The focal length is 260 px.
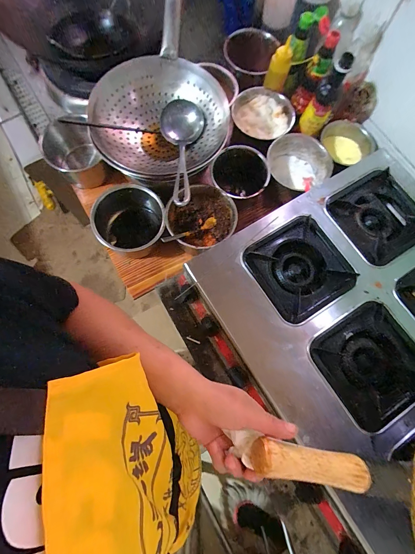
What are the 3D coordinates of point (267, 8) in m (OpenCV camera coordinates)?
(0.158, -0.704, 0.695)

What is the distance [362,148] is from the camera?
700 millimetres

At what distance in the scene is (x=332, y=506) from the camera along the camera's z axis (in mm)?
449

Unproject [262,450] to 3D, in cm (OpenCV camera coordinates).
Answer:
(5.5, 17.5, 26.7)

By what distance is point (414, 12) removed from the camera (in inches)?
20.81

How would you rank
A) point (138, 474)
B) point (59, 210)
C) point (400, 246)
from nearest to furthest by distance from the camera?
point (138, 474) → point (400, 246) → point (59, 210)

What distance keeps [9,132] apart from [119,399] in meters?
0.943

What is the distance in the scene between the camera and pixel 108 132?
0.559 m

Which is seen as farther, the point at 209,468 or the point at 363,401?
the point at 209,468

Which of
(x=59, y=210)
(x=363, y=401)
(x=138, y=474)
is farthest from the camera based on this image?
(x=59, y=210)

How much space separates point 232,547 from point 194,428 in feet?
4.179

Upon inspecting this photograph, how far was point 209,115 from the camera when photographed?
57.5 centimetres

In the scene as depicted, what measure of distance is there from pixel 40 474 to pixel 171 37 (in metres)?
0.804

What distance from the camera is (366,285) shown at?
518 millimetres

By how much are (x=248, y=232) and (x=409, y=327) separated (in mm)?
357

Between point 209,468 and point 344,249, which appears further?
point 209,468

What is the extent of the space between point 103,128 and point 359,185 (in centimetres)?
55.1

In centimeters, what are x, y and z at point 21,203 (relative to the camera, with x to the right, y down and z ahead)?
(-106.7, -42.5, 152.0)

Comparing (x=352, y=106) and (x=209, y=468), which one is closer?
(x=352, y=106)

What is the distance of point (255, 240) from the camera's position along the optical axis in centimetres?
54.1

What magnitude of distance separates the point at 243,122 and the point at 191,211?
283 millimetres

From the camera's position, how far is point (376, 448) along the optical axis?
1.427 feet

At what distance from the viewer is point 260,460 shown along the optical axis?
265 mm
